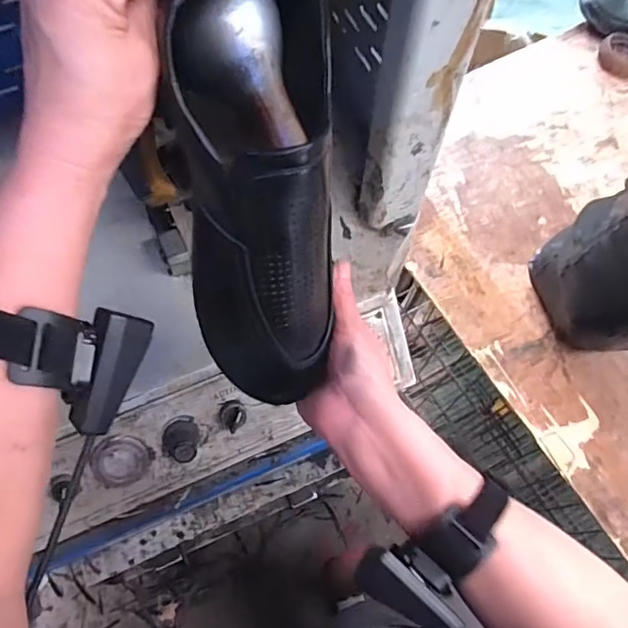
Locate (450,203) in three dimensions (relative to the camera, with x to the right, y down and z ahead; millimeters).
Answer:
(219, -173, 889)

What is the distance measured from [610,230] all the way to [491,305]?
0.20m

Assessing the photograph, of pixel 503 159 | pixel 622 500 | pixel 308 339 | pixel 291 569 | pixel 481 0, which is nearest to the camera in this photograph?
pixel 308 339

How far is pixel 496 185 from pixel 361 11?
0.40m

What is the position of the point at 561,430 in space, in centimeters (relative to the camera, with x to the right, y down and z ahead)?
(34.0, 16.3, 73.8)

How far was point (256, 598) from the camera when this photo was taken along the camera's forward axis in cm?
120.8

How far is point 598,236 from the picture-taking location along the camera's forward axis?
26.33 inches

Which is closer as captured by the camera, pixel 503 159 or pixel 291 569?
pixel 503 159

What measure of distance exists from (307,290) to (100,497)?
1.235 feet

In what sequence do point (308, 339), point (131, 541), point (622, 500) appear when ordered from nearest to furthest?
point (308, 339) → point (622, 500) → point (131, 541)

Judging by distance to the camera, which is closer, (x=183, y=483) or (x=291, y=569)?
(x=183, y=483)

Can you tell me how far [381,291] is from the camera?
60.2 cm

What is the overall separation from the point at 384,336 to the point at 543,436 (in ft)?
0.98

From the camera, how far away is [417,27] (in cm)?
42.2

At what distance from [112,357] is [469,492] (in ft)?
0.74

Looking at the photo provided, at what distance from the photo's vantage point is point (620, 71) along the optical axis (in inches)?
41.32

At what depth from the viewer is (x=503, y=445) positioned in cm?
98.9

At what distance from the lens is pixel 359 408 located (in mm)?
344

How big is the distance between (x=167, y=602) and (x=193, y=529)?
26.0 cm

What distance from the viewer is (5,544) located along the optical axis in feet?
0.73

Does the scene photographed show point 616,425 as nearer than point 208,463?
No

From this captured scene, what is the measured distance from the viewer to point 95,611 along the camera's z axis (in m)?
1.15

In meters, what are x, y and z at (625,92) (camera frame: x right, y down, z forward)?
(0.548, -0.385, 1.005)
